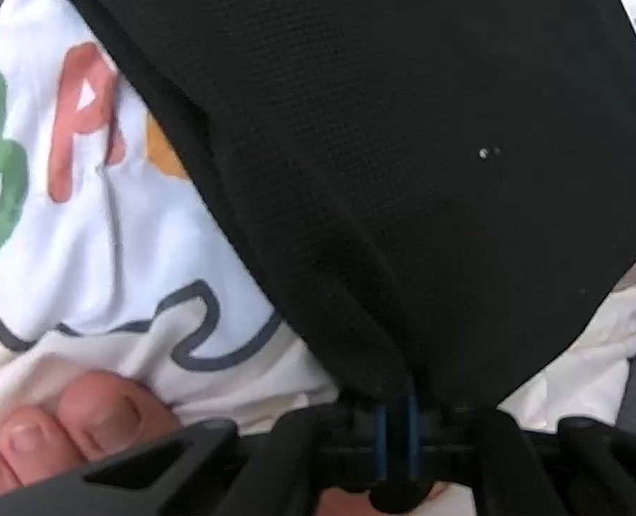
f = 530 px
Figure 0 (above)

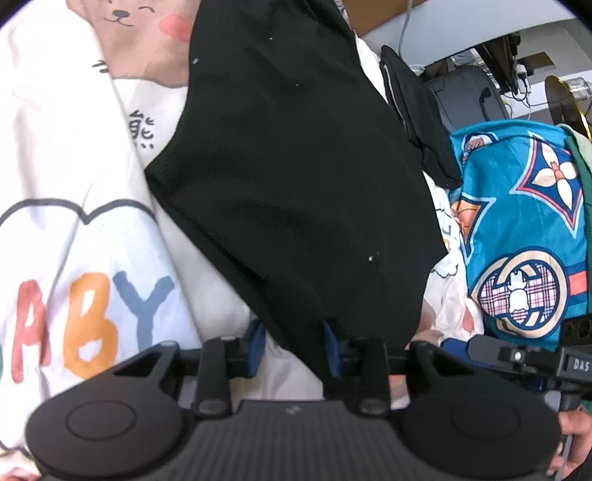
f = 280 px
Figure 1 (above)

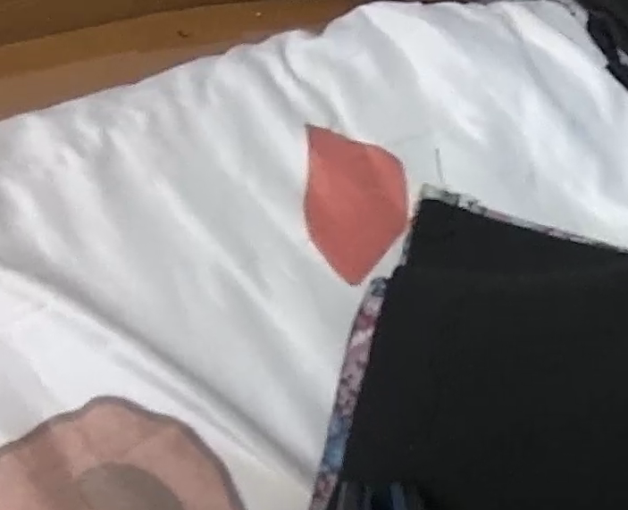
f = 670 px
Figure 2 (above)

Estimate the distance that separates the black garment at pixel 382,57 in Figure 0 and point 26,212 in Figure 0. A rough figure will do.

around 12 cm

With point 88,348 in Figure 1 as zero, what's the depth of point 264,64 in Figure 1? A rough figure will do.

around 9 cm

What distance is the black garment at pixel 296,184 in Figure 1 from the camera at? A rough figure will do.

around 19 cm

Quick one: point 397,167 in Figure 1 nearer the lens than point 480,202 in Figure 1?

yes

